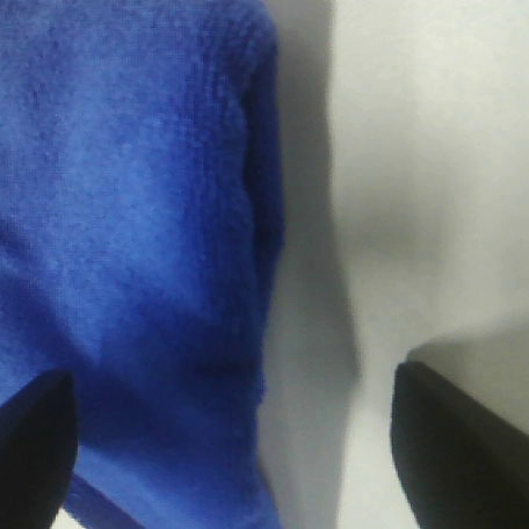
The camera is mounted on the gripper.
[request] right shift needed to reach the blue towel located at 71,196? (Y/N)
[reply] N.
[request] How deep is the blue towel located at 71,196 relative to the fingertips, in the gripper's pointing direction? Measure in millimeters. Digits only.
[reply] 15
